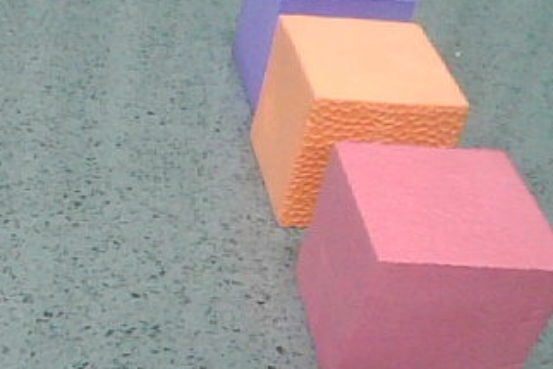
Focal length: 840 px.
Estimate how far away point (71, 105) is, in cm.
37.9
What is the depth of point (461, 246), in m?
0.241
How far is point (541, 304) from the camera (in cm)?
24.8
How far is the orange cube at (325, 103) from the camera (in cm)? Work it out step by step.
Physical size ≈ 8.1 cm
Edge pixels: (252, 143), (432, 47)
Size in the image = √((432 - 252)² + (143 - 47)²) = 204 px
Depth = focal length · physical size / size in the image = 840 · 8.1 / 204 = 33.4 cm
